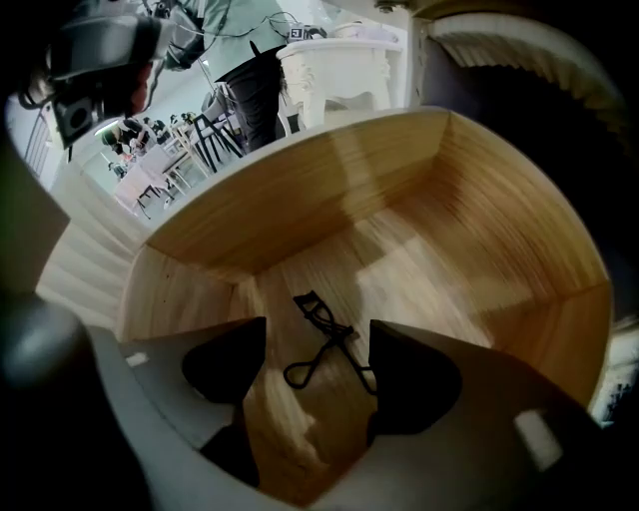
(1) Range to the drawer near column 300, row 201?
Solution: 10.7 centimeters
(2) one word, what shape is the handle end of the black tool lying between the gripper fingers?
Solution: loop
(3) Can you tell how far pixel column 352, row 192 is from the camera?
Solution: 12.2 centimeters
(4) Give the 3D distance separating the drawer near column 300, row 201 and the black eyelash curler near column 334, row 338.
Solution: 11.6 centimeters
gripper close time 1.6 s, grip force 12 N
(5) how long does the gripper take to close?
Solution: The gripper takes 1.6 s to close.
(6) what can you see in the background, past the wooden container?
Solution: person, white table, chairs
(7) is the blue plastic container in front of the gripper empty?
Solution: it's light brown wood, and not empty
